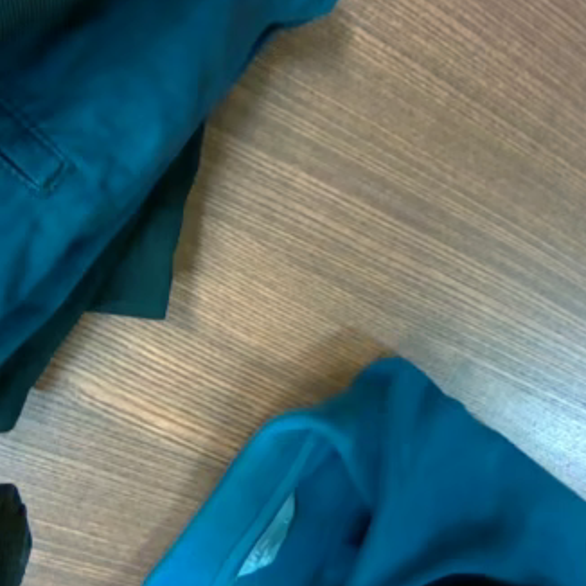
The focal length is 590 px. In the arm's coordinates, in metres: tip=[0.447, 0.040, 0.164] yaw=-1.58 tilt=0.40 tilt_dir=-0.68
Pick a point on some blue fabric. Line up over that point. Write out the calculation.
Blue fabric: pixel (374, 444)
Going straight down, the gripper lands at: (213, 326)
Error right in the picture ≈ 0.067 m
Error up in the picture ≈ -0.051 m
Picture right, in the arm's axes = (cos(yaw), sin(yaw)) = (cos(-1.58), sin(-1.58)) = (-0.009, -1.000)
Picture up, in the arm's axes = (-sin(yaw), cos(yaw)) = (1.000, -0.009)
Move = error right × picture right + error up × picture up = 0.067 × (-0.009, -1.000) + (-0.051) × (1.000, -0.009) = (-0.052, -0.067) m
Goal = tip + move = (0.447, 0.040) + (-0.052, -0.067) = (0.395, -0.027) m
Length of the move = √((-0.052)² + (-0.067)²) = 0.085 m
Lined up before the move (within 0.02 m)? 0.085 ≥ 0.02, so no
